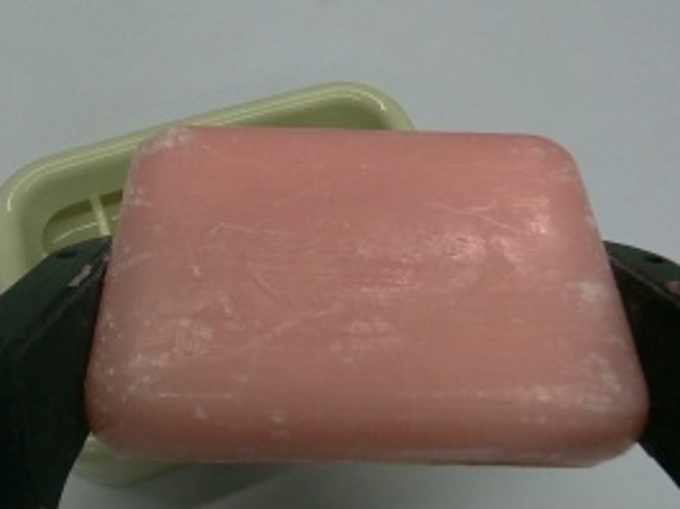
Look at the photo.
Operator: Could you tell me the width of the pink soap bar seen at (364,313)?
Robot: 4.9 centimetres
